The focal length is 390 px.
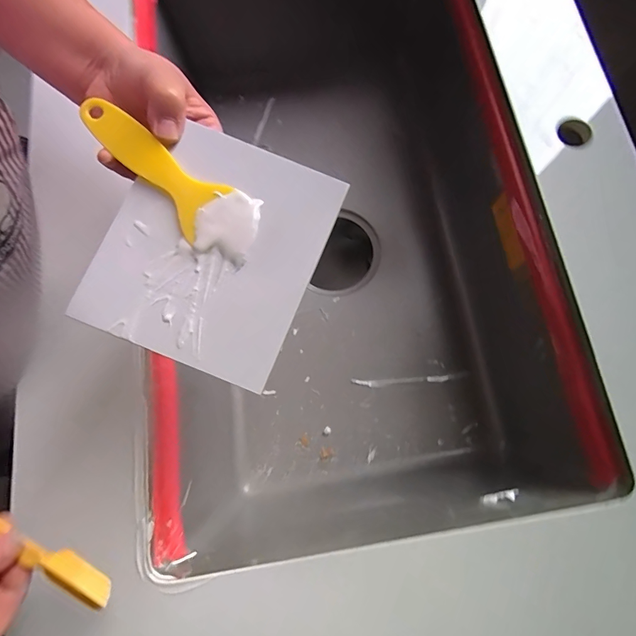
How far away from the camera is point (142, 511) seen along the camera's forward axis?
12.87 inches

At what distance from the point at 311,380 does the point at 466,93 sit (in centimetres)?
42.1

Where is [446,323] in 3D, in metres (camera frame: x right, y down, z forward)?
(0.186, 0.008, 0.551)

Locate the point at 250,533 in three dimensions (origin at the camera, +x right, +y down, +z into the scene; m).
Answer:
(-0.078, 0.252, 0.473)

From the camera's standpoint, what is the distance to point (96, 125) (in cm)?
25.5

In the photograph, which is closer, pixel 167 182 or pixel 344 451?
pixel 167 182

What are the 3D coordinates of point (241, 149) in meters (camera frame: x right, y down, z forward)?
(-0.053, -0.118, 0.266)

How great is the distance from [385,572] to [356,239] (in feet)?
3.110

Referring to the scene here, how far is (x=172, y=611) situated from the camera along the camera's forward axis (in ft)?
1.063

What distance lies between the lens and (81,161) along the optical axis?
38.4cm

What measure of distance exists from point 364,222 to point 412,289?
129mm

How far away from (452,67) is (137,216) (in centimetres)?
44.3

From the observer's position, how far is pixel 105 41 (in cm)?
27.8

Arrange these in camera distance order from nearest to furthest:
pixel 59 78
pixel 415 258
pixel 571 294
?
1. pixel 59 78
2. pixel 571 294
3. pixel 415 258

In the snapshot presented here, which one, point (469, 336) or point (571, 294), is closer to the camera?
point (571, 294)

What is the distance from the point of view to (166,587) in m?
0.310

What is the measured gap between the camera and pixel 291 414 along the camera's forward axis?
0.534 meters

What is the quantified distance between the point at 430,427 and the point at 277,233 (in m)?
0.376

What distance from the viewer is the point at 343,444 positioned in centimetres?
51.9

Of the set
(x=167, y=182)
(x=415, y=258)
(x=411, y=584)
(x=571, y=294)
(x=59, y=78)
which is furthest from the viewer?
(x=415, y=258)

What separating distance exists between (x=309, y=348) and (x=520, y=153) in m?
0.349

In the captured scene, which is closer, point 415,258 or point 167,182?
point 167,182

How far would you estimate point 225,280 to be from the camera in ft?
0.832
